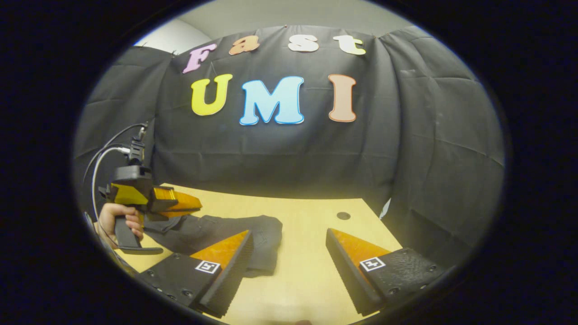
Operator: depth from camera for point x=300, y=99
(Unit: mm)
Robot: 684 millimeters
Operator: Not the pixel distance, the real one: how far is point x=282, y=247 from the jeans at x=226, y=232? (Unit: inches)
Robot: 6.4 inches
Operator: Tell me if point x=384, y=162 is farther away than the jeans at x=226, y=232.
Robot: yep
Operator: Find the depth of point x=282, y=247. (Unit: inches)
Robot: 13.6 inches
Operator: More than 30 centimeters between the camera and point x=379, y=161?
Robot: yep
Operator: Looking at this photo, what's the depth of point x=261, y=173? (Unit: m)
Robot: 0.813 meters
